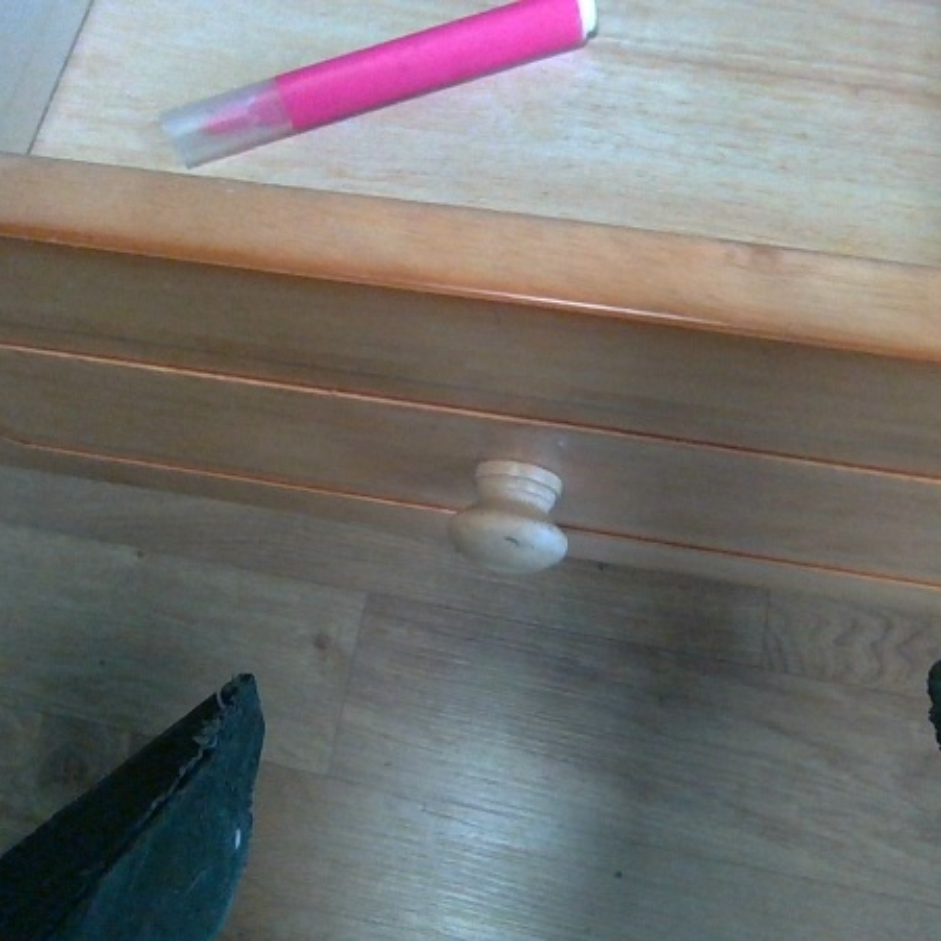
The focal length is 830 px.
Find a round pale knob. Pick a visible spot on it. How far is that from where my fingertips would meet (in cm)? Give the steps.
Where the fingertips would meet: at (584, 697), depth: about 10.0 cm
Round pale knob: at (505, 533), depth: about 16.3 cm
Forward = object depth - fingertip depth = 16.3 - 10.0 = 6.3 cm
Right of the fingertips: about -1.0 cm
Down from the fingertips: about -1.8 cm
Straight-line distance = sqrt(forward^2 + right^2 + down^2) = sqrt(6.3^2 + (-1.0)^2 + (-1.8)^2) = 6.6 cm
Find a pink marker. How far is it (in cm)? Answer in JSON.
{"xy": [472, 46], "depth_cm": 24.3}
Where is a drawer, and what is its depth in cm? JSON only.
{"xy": [923, 531], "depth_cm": 16.5}
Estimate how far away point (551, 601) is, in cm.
50.4
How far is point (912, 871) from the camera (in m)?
0.451
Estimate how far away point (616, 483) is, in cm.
16.9
